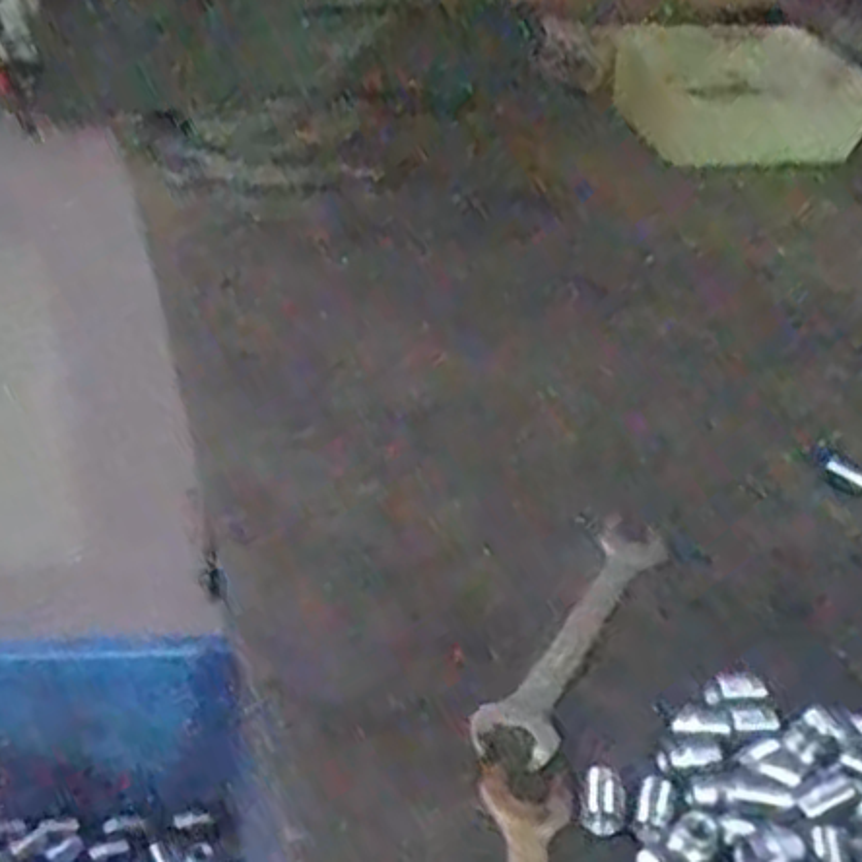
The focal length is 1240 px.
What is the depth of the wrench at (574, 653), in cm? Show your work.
Opposite edges: (633, 538), (480, 758)
Physical size across the line of sight ≈ 13.3 cm
Apparent size = √((633 - 480)² + (758 - 538)²) = 268 px
Depth = focal length × physical size / apparent size = 1240 × 13.3 / 268 = 61.5 cm
